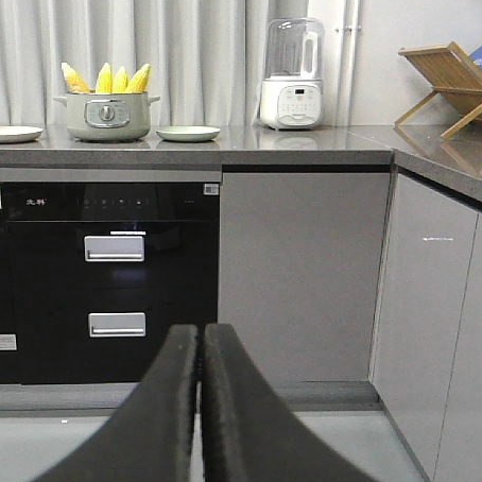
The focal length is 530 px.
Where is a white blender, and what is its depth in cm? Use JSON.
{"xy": [292, 73], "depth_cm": 181.1}
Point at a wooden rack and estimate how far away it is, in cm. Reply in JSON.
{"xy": [469, 88], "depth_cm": 158.7}
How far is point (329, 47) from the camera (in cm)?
190.9
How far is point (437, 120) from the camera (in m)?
1.991
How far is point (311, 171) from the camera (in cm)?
141.5
